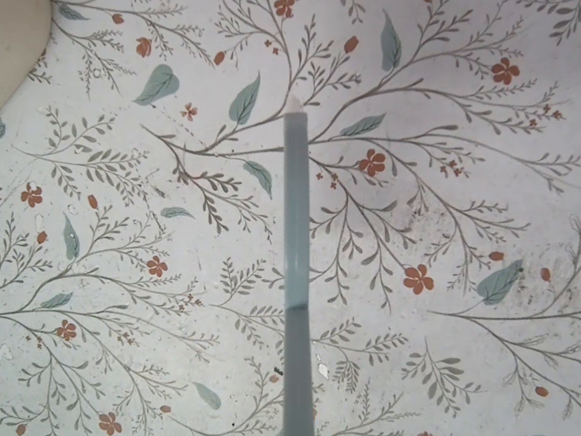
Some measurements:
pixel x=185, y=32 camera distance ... 29.0 cm
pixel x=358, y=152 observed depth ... 27.4 cm
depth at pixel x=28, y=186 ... 31.9 cm
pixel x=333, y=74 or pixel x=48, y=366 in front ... pixel x=333, y=74
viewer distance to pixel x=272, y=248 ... 28.9 cm
